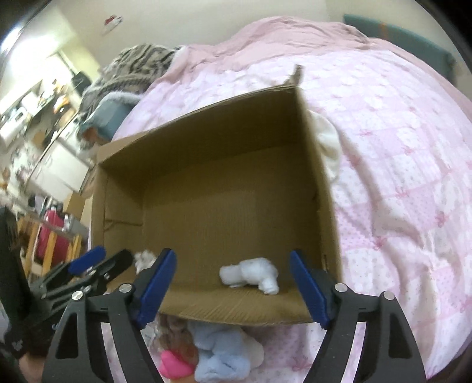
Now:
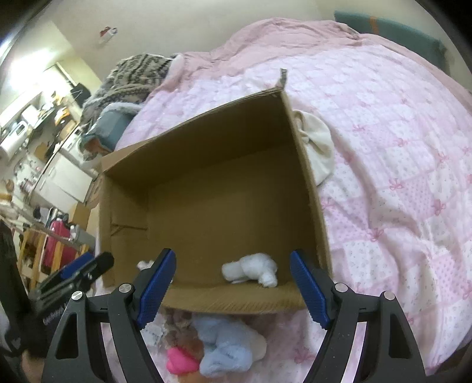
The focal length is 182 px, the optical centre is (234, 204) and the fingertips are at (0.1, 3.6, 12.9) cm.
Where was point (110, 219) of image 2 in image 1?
[104, 213]
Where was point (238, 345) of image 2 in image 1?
[236, 354]
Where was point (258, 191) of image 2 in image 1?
[263, 190]
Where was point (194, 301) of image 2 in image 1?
[191, 307]
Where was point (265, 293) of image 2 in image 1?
[265, 301]
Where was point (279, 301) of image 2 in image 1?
[279, 310]
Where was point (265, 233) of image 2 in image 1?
[267, 236]
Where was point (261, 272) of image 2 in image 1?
[262, 278]
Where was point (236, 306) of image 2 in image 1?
[236, 316]
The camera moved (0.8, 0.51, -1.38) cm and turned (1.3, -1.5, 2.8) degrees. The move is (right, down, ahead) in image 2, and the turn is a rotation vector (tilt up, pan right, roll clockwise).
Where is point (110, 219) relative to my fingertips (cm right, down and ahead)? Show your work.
In image 1: (104, 213)
Lens distortion: too large to triangulate
Depth ≈ 23.8 cm
Right of the camera ≈ -19.5 cm
Down from the camera ≈ 2.3 cm
From the fingertips = (right, down, depth) − fingertips = (-19.5, 2.3, 23.8) − (0.1, 3.6, 12.9) = (-19.6, -1.3, 10.9) cm
Between the fingers? no
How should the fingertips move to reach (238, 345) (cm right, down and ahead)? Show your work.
In image 1: (236, 354)
Lens distortion: too large to triangulate
Depth ≈ 13.6 cm
Right of the camera ≈ 0.4 cm
Down from the camera ≈ 13.5 cm
From the fingertips = (right, down, depth) − fingertips = (0.4, 13.5, 13.6) − (0.1, 3.6, 12.9) = (0.3, 9.9, 0.7) cm
Between the fingers? no
